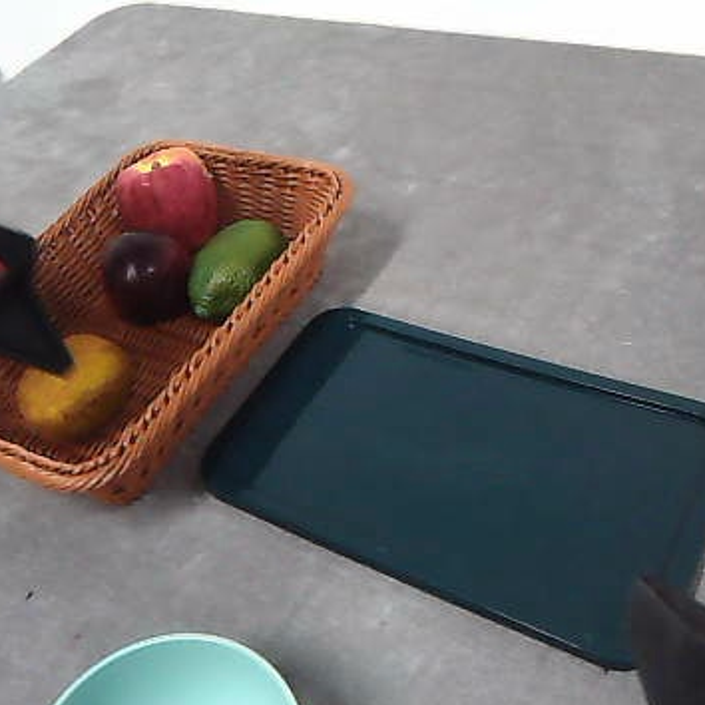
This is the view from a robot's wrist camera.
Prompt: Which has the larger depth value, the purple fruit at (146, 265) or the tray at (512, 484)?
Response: The purple fruit.

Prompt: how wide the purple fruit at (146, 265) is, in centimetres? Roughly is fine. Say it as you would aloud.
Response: Five centimetres.

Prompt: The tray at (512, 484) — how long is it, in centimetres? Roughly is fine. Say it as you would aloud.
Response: Twenty-seven centimetres.

